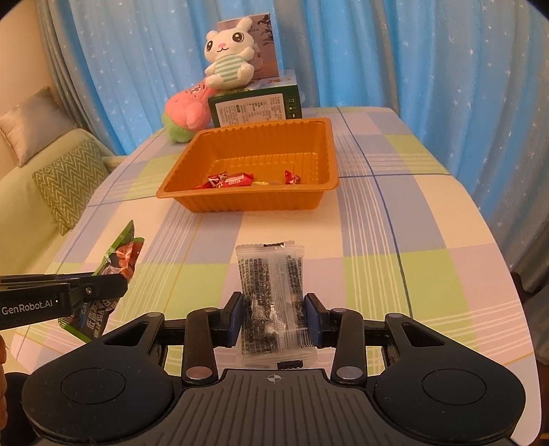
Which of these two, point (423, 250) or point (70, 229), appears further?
point (70, 229)

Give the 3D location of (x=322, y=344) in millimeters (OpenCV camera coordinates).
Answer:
(19, 43, 95)

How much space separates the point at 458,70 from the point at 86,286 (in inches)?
36.70

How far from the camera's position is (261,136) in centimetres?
47.7

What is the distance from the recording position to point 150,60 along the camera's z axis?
818mm

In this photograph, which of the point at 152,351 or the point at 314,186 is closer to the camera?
the point at 152,351

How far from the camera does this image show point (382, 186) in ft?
1.30

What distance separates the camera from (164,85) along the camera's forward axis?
904 millimetres

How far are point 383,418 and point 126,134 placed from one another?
157.4 cm

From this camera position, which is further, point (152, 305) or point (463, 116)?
point (463, 116)

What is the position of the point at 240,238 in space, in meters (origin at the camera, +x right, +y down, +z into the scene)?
(-0.048, 0.002, 0.362)

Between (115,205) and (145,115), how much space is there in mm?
873

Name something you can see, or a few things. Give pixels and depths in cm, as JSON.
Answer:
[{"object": "checked tablecloth", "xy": [394, 220], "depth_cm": 34.2}, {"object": "sofa cushion", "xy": [70, 178], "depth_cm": 95.1}, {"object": "orange tray", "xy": [254, 202], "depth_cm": 37.8}]

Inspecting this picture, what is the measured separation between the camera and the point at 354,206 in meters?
0.38

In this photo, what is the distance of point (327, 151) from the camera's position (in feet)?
1.22

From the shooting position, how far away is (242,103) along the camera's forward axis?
1.670 ft

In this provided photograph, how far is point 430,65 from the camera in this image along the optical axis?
558 millimetres

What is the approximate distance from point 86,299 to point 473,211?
49.4 centimetres
